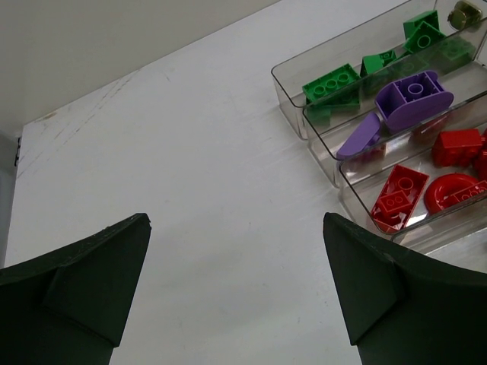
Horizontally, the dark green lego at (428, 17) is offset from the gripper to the right.
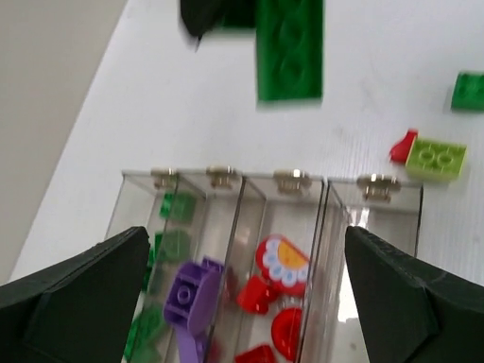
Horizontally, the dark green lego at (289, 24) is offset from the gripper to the right.
